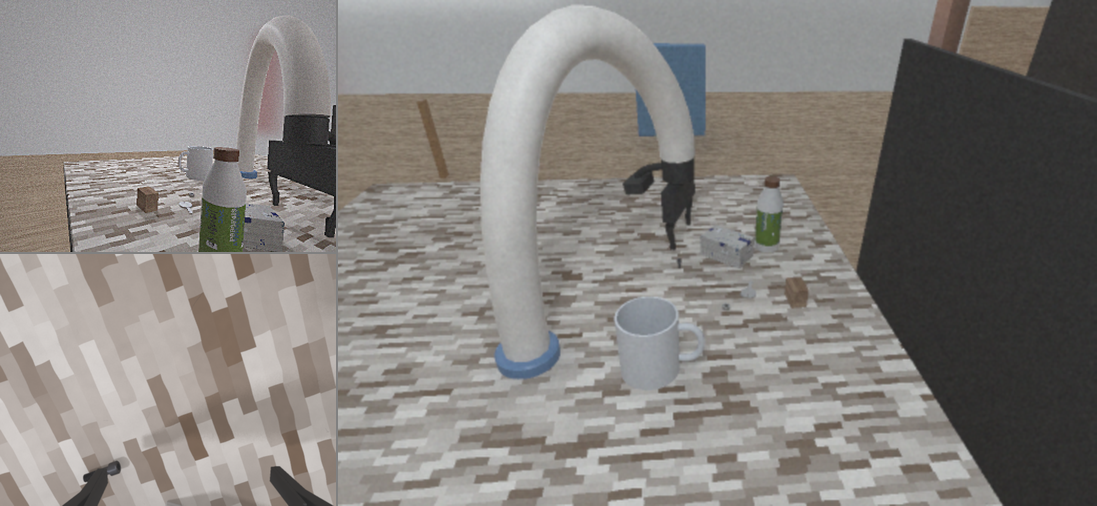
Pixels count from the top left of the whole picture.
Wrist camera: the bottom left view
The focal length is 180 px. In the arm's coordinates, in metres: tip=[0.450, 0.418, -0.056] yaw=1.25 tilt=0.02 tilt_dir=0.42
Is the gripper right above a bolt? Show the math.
Bolt: at (111, 470)
Going straight down, the gripper lands at: (184, 448)
Error right in the image ≈ -0.053 m
Error up in the image ≈ -0.010 m
Image right, in the arm's axes = (cos(yaw), sin(yaw)) = (cos(1.25), sin(1.25)) = (0.315, 0.949)
Image up, in the arm's axes = (-sin(yaw), cos(yaw)) = (-0.949, 0.315)
Move = error right × image right + error up × image up = -0.053 × (0.315, 0.949) + (-0.010) × (-0.949, 0.315) = (-0.007, -0.053) m
Target = tip + move = (0.450, 0.418) + (-0.007, -0.053) = (0.443, 0.365) m
Distance to move = √((-0.007)² + (-0.053)²) = 0.053 m
Lined up (within 0.02 m)? 0.053 ≥ 0.02, so no
